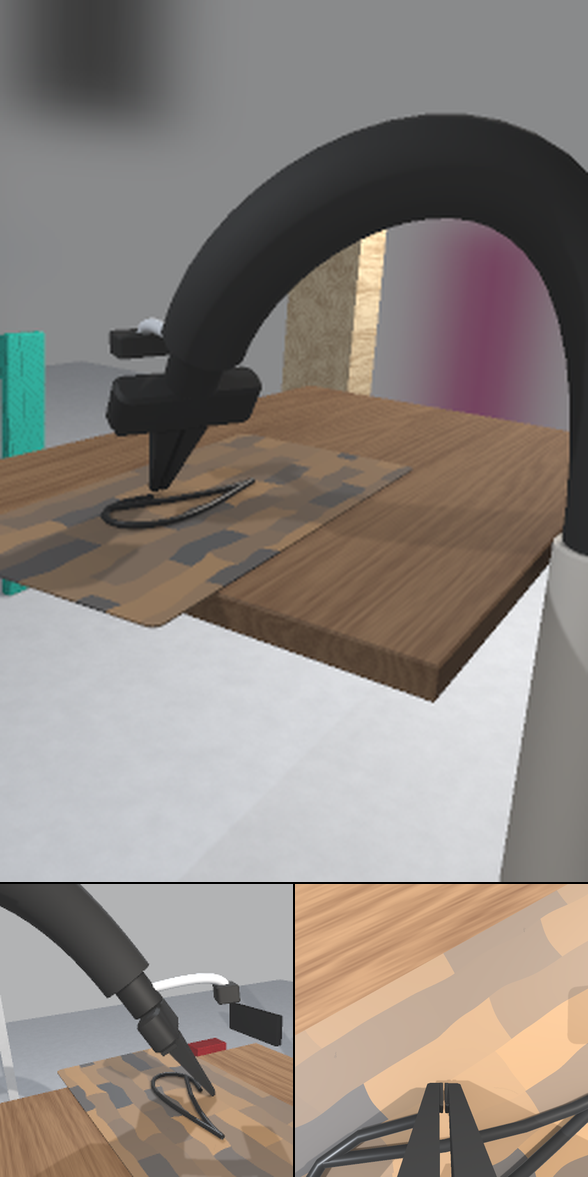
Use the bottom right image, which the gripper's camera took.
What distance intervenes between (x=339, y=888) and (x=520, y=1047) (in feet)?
0.50

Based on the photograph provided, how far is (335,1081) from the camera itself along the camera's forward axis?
13.2 cm

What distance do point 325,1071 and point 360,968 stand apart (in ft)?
0.21

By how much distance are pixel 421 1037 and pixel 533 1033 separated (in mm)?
70

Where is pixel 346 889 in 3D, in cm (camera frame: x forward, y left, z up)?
(14.5, 6.1, 9.0)

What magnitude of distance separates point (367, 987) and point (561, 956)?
5.00 inches

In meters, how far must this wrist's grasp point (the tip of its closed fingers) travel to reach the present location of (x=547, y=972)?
0.10

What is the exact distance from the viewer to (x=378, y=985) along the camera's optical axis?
141 millimetres

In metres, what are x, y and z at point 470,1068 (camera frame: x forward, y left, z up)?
(0.139, -0.017, -0.023)

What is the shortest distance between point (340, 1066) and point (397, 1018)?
0.142 ft

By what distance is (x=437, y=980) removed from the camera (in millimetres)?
142

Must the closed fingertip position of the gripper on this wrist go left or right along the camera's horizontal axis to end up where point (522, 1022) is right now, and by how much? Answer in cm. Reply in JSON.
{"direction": "right", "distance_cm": 5.0}

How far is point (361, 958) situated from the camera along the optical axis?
0.464ft

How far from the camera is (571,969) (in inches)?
5.90

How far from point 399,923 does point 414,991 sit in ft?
0.15

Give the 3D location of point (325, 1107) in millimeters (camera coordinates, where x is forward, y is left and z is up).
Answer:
(130, 67, -44)

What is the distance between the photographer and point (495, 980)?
14.5 cm

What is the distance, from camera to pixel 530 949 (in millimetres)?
149

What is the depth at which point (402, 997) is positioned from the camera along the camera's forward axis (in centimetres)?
13.9

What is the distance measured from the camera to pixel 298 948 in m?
0.14

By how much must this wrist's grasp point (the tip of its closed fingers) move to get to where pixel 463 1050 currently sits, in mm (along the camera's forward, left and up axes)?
(8, -12, 20)
